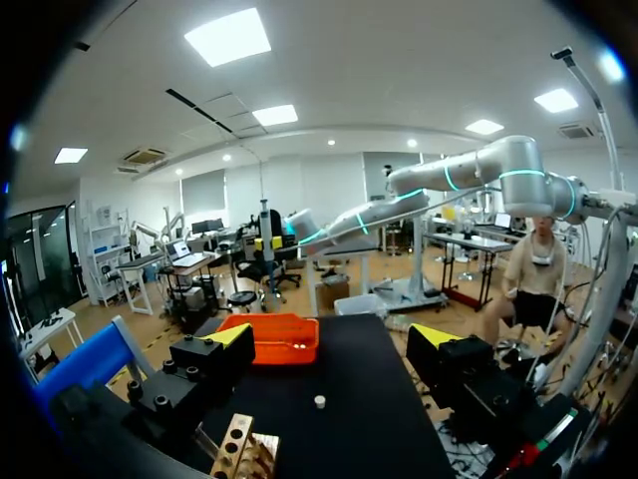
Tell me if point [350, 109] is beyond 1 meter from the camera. yes
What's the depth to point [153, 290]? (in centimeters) approx. 300.8 centimeters
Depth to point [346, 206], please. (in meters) approx. 5.290 meters
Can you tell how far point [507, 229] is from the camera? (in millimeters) approx. 2427 millimeters
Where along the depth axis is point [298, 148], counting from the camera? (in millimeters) approx. 4295 millimeters
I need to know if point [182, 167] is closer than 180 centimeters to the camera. no
